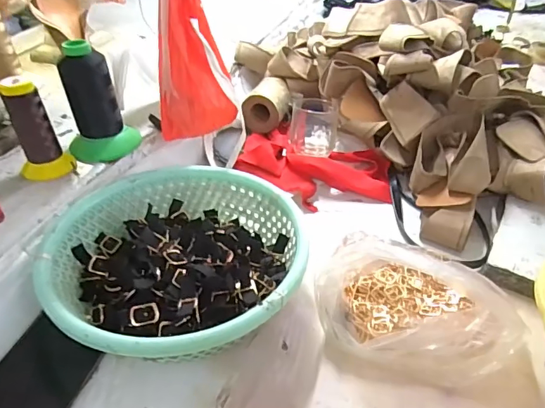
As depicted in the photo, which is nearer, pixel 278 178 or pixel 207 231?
pixel 207 231

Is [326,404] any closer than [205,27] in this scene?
Yes

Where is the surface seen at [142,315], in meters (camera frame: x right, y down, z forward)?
(-0.125, 0.109, 0.463)

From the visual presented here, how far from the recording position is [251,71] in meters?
0.94

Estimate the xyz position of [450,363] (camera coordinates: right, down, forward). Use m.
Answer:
(0.185, 0.166, 0.460)

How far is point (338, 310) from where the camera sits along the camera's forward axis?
1.615 ft

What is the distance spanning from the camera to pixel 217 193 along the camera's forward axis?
2.052ft

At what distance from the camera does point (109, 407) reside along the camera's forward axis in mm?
459

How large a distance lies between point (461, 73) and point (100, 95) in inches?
19.83

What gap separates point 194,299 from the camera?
46.5 cm

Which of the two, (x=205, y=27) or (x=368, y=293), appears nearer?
(x=368, y=293)

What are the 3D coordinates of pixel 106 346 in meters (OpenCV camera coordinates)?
(-0.138, 0.120, 0.401)

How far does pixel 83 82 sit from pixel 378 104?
16.74 inches

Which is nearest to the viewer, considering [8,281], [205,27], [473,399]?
[473,399]

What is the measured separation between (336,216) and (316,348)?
0.774 feet

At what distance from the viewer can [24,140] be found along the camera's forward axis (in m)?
0.58

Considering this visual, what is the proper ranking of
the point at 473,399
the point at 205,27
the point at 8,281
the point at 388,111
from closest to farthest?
the point at 473,399, the point at 8,281, the point at 205,27, the point at 388,111

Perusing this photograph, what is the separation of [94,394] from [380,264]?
0.35m

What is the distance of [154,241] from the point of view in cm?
52.9

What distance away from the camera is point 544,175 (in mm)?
598

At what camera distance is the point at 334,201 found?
712 mm

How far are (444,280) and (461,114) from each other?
32.4 cm

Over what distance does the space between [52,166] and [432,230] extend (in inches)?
19.72
